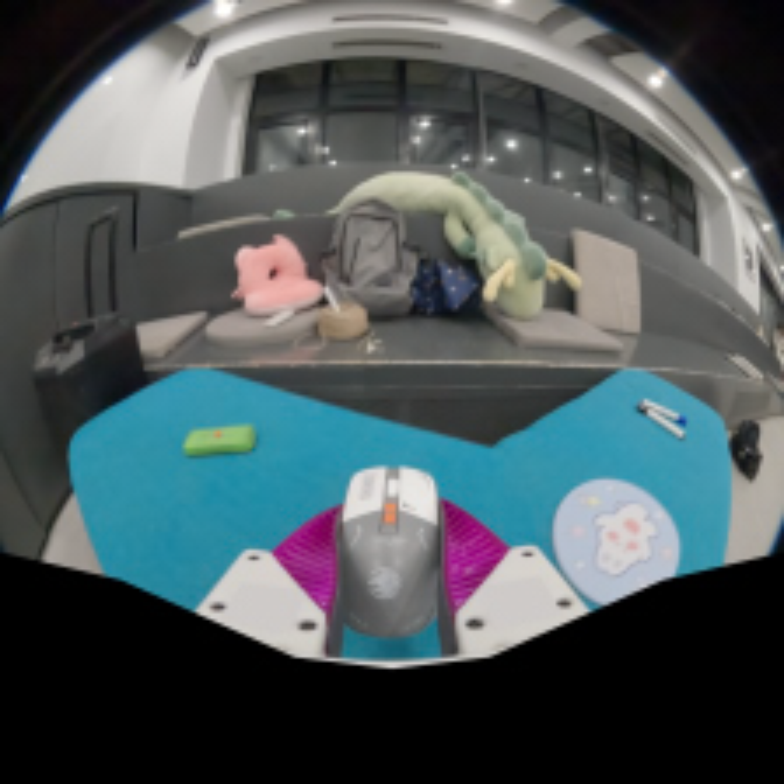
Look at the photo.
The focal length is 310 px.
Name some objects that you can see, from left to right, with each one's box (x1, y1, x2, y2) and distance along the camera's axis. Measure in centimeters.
- gray seat cushion: [136, 312, 206, 360]; 80.0 cm
- green case: [182, 424, 256, 455]; 38.0 cm
- gray seat cushion: [206, 308, 318, 346]; 86.3 cm
- pink plush pillow: [231, 234, 322, 315]; 105.2 cm
- gray backpack: [322, 200, 420, 318]; 98.3 cm
- green dragon plush toy: [329, 172, 581, 318]; 88.1 cm
- dark blue bag: [413, 259, 483, 315]; 104.8 cm
- gray seat cushion: [483, 304, 623, 354]; 91.2 cm
- round blue mouse pad: [553, 480, 679, 606]; 24.2 cm
- gray seat cushion: [570, 231, 640, 332]; 110.9 cm

